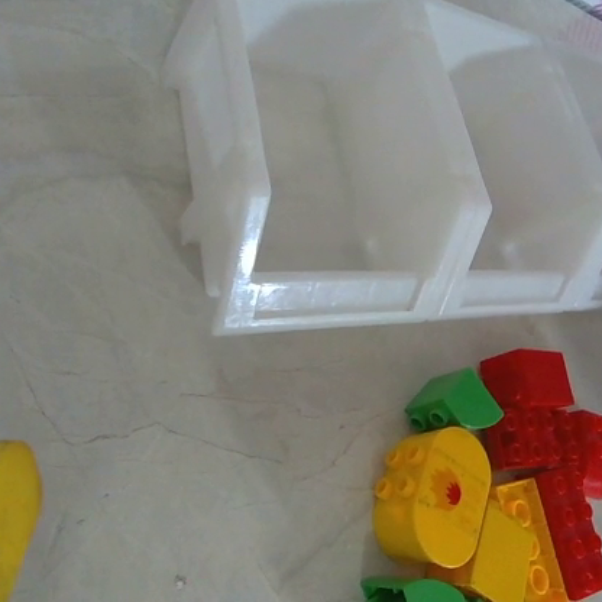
### If the green curved brick at (456, 398) were reflected across the gripper in the camera view, which side of the gripper would it end up on, left or right?
left

### To push the yellow lego at (433, 486) aside, should the gripper travel along the right or left part of the frame?
right

